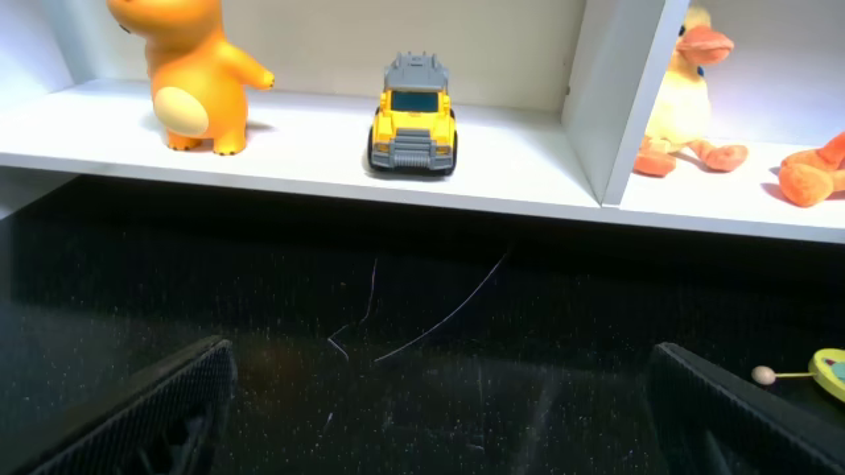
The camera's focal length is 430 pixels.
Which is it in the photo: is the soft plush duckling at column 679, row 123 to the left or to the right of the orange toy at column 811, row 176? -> left
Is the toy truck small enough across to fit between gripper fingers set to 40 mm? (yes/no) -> No.
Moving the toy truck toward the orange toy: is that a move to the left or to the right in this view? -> right
